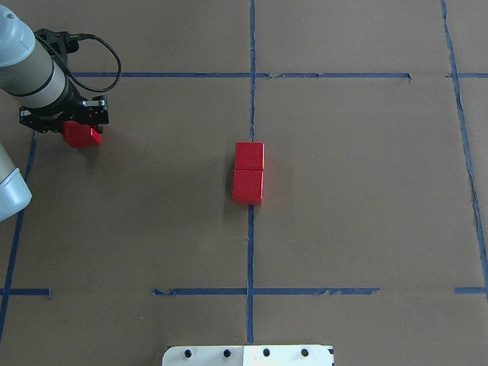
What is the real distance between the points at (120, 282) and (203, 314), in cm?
14.8
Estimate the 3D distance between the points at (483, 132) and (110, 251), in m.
0.706
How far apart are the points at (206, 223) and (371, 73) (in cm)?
42.8
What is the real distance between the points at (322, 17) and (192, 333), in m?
0.642
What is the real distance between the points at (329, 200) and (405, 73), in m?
0.300
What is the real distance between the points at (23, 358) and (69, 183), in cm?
28.2
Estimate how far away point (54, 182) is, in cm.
82.1
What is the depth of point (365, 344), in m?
0.732
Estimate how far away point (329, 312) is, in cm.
74.2
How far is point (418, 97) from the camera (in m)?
0.887
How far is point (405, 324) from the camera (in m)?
0.739
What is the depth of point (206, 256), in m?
0.777
